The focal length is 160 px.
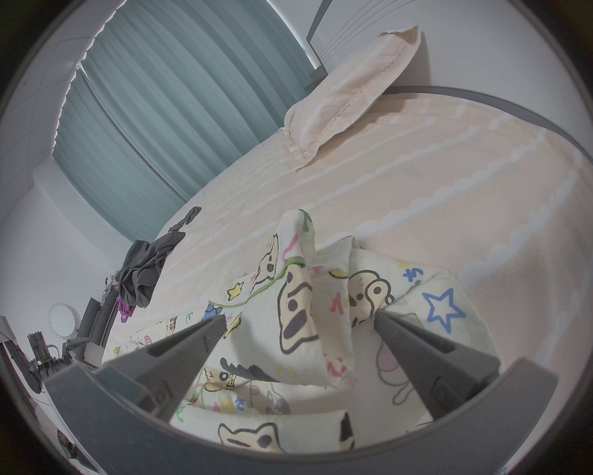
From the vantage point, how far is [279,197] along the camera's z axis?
26.3 cm

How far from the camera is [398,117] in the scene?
0.812ft

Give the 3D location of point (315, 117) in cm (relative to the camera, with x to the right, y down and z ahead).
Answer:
(4.1, -25.1, 28.7)

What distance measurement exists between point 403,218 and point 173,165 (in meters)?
1.893

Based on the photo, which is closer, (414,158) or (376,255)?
(376,255)

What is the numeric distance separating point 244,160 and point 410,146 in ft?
2.700

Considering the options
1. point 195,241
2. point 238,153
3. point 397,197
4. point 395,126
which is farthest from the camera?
point 238,153

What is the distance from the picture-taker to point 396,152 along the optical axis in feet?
0.616

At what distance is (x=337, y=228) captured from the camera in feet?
0.525

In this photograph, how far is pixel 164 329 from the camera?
0.668 ft

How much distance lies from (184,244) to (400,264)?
0.535 metres

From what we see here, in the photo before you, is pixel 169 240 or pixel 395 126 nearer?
pixel 395 126

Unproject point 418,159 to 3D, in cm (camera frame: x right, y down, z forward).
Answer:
(15.4, -9.8, 15.8)

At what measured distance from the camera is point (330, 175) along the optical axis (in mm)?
235

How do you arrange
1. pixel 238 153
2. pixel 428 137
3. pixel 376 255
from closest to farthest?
pixel 376 255
pixel 428 137
pixel 238 153

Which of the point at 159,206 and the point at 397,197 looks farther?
the point at 159,206

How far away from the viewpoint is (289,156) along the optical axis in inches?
15.08

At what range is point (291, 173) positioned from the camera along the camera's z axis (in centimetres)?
30.7

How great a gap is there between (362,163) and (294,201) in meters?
0.117

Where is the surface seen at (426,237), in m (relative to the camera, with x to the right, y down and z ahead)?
(0.105, 0.000, 0.106)

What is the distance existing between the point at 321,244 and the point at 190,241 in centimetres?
41.0

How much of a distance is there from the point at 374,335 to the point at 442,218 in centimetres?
11.1

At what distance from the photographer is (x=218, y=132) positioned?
115.5cm
